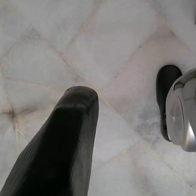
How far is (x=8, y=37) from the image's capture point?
2.156 feet

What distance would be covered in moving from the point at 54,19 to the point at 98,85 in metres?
0.203

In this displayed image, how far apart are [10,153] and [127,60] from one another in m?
0.422

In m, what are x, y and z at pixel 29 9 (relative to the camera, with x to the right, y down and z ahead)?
(-0.173, -0.228, 0.629)

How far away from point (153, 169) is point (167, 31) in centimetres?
36.4

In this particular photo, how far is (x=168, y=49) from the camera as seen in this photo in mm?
576

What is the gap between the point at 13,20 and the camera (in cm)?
64.5

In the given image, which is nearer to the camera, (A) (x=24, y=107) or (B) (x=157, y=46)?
(B) (x=157, y=46)

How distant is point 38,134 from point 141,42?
55.2cm

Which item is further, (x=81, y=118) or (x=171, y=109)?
(x=171, y=109)

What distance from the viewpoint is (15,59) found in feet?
2.186

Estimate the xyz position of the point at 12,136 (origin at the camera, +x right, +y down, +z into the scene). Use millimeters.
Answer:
(-232, 106, 715)

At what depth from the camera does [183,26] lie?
1.826 feet

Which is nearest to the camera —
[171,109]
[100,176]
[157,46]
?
[171,109]

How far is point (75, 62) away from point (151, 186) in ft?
1.291

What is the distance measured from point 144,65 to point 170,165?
27.6cm

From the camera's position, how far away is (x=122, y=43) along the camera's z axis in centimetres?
59.7

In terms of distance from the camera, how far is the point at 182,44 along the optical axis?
565 mm

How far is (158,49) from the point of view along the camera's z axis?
1.906 ft

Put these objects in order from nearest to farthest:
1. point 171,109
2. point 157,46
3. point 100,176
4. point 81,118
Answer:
1. point 81,118
2. point 171,109
3. point 157,46
4. point 100,176

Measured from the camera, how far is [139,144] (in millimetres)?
642

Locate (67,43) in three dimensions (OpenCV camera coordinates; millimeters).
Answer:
(-76, -141, 626)
